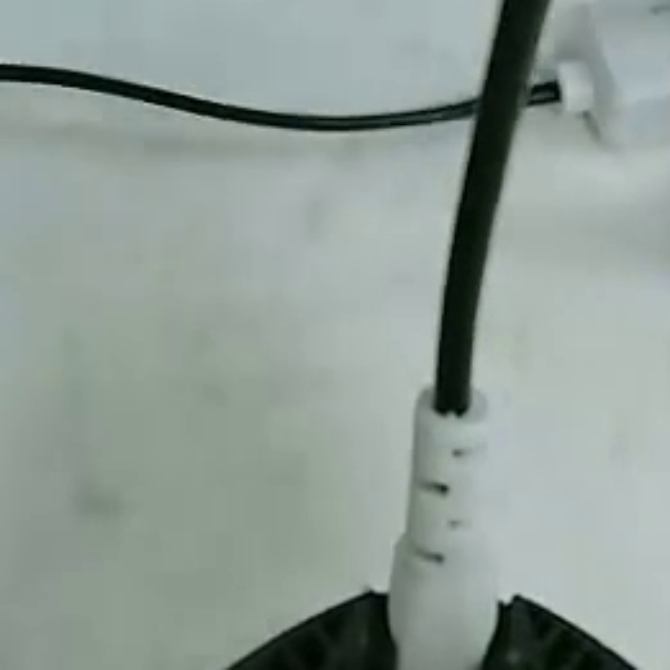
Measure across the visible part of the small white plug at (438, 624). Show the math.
True size ~ 1.1 cm
Opposite edges: (391, 624), (496, 626)
Size in the image = sqrt((496 - 391)**2 + (626 - 624)**2) = 105 px
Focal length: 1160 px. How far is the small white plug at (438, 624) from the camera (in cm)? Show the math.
Distance = focal length * true size / size in the image = 1160 * 1.1 / 105 = 12.2 cm
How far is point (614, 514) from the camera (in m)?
0.237
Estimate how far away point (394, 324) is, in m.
0.252
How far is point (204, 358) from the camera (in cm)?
24.8
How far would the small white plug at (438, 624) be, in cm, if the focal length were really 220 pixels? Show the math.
Distance = focal length * true size / size in the image = 220 * 1.1 / 105 = 2.3 cm
